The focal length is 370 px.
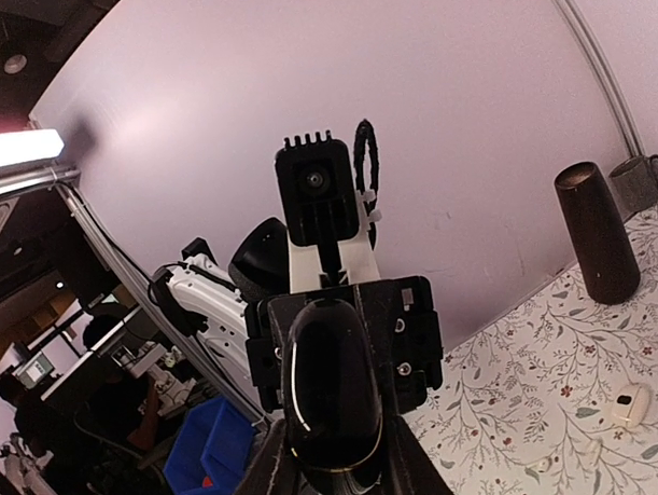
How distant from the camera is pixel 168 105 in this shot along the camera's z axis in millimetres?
603

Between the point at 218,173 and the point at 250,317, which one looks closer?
the point at 250,317

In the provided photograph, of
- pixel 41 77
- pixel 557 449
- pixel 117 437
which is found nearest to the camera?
pixel 557 449

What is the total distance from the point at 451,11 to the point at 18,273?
5.432 meters

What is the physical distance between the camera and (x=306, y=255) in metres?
0.195

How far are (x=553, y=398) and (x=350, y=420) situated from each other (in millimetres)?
477

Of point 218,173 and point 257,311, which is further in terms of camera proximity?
point 218,173

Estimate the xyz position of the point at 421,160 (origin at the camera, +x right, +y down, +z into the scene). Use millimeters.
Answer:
(163, -154, 622)

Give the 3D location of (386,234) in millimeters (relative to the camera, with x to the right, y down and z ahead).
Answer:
(104, -24, 665)

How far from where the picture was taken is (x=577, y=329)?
468 millimetres

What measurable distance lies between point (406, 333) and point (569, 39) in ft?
2.338

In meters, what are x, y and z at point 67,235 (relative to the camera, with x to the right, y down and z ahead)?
(-0.640, -0.028, 0.742)

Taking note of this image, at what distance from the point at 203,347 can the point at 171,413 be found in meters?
0.732

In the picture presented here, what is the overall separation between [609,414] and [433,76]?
1.915ft

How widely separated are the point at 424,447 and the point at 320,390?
512mm

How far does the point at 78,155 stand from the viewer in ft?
2.089

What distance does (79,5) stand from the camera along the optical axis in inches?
65.72

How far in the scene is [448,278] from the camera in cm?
68.4

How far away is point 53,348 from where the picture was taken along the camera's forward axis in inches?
125.51

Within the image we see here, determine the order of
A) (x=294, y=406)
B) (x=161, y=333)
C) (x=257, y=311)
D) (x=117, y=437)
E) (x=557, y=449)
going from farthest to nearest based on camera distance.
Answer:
(x=117, y=437) → (x=161, y=333) → (x=557, y=449) → (x=257, y=311) → (x=294, y=406)

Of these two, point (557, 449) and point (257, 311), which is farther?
point (557, 449)

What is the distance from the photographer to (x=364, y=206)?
194 millimetres

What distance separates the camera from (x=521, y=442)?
0.384m
